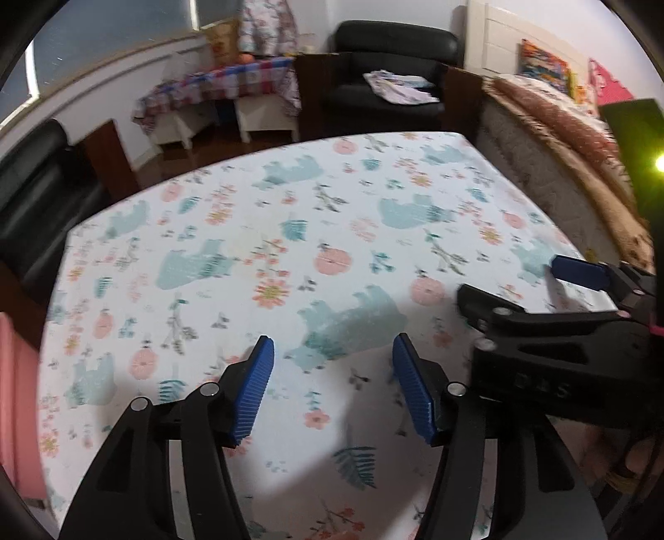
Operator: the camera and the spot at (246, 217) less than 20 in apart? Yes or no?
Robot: yes
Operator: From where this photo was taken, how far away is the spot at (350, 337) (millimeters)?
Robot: approximately 130 mm
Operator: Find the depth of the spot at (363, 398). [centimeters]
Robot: approximately 11.0 cm
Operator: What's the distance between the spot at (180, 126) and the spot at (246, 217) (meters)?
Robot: approximately 1.805 m
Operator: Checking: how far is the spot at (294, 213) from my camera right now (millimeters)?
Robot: approximately 189 mm
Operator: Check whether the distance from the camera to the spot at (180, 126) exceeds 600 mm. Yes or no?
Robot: yes
